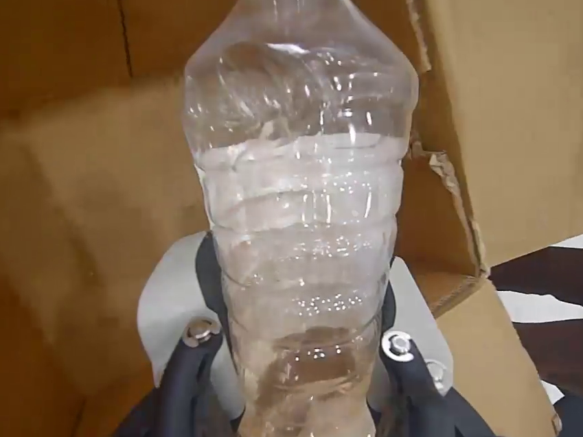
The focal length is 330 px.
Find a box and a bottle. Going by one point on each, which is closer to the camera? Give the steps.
Box: at (40, 32), depth ~ 15.9 cm
Bottle: at (299, 97), depth ~ 7.8 cm
Depths: 7.8 < 15.9
Closer: bottle
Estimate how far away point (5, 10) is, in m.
0.133
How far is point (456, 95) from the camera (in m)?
0.196
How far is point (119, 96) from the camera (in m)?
0.256
